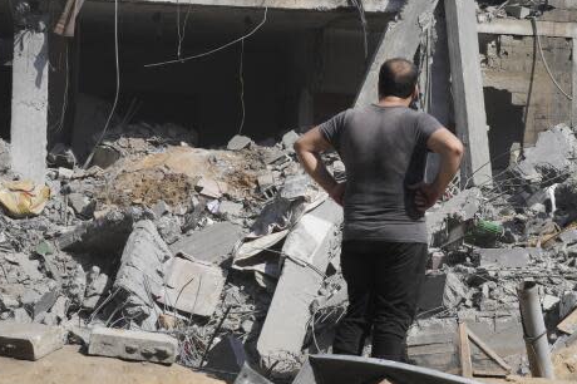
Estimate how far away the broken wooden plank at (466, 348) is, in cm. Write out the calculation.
Edges: (462, 320), (465, 377)
True span ≈ 30.5 cm
Span in pixels = sqrt((465 - 462)^2 + (377 - 320)^2) = 57 px
Focal length ≈ 1050 px
Depth = focal length * true span / span in pixels = 1050 * 30.5 / 57 = 561.8 cm
